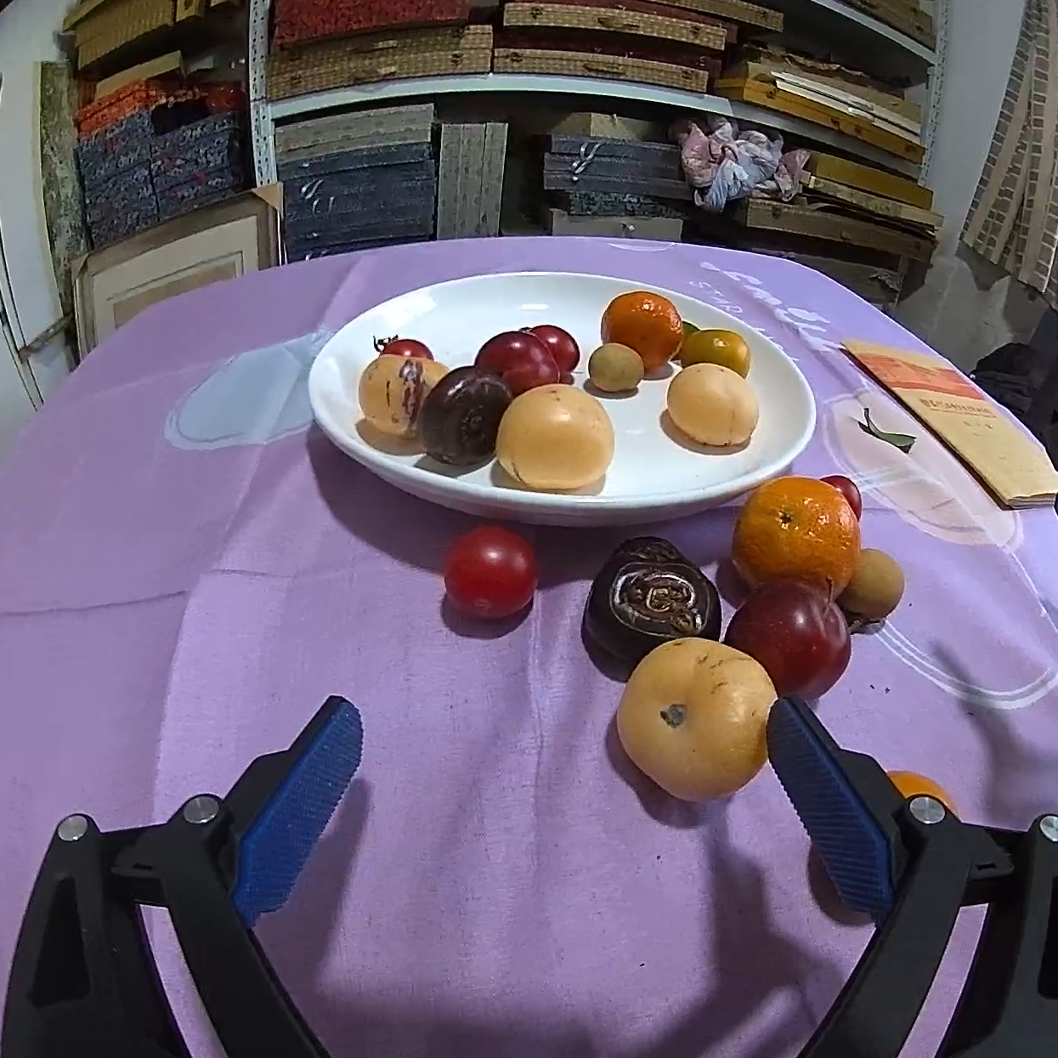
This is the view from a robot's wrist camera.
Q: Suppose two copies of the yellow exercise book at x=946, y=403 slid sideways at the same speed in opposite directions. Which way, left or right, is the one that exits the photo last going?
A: left
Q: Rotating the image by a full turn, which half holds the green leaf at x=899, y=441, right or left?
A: right
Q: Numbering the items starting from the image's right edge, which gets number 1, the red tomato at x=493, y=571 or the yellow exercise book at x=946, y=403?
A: the yellow exercise book
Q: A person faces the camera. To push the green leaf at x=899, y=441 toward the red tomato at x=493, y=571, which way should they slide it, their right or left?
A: right
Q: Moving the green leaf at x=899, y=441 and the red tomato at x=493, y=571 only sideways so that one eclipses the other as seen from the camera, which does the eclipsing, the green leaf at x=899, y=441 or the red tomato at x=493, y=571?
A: the red tomato
